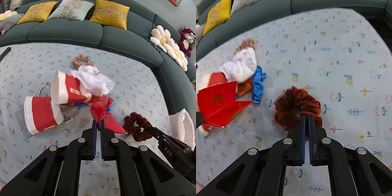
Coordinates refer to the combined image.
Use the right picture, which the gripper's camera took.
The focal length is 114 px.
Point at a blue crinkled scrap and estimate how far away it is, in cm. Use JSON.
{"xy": [258, 87], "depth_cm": 20.0}
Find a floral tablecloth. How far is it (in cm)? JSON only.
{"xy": [343, 50], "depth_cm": 21.5}
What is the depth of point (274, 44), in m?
0.271
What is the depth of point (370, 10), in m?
0.556
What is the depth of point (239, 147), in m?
0.169
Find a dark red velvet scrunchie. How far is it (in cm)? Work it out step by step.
Location: (294, 105)
Endpoints: (275, 109), (320, 105)
Apparent size = √((320 - 275)² + (109 - 105)²) = 45 px
Actual size ≈ 6.8 cm
Distance = focal length · actual size / apparent size = 114 · 6.8 / 45 = 17.2 cm
